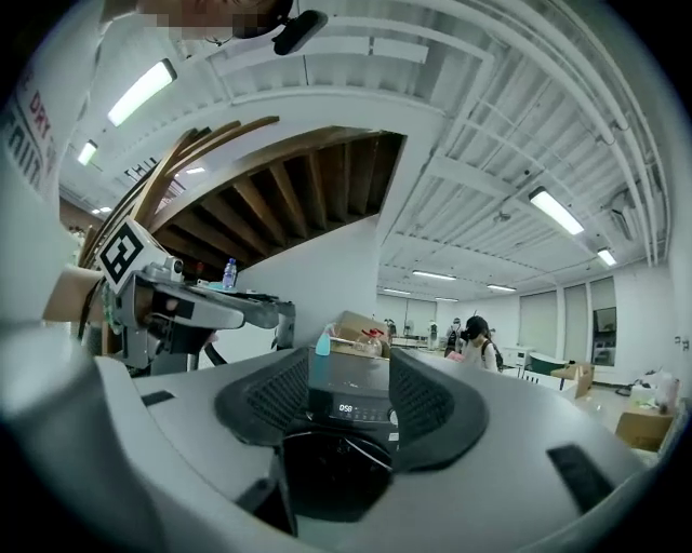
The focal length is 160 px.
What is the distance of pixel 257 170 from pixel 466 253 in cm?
363.9

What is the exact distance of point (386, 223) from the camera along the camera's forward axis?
216.7cm

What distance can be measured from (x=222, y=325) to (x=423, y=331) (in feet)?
19.520

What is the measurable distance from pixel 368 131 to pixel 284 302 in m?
1.625

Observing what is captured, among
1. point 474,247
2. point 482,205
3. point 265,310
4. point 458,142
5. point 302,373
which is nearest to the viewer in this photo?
point 302,373

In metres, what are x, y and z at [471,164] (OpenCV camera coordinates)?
(1.236, -1.067, 1.206)

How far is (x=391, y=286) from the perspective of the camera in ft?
16.855

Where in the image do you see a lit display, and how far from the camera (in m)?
[349,408], 0.455 m

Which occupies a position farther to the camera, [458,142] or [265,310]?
[458,142]

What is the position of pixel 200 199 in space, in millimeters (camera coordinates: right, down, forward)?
(-976, -492, 826)

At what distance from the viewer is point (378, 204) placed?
2.100 metres

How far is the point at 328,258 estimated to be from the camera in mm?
2113

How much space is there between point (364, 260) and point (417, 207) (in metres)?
1.048

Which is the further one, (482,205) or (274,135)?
(482,205)

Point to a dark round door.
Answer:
(335, 475)

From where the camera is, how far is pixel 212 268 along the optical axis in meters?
1.842

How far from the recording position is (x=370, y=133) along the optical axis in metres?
0.950

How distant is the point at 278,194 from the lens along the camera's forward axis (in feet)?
4.062

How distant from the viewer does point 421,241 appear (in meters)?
2.884
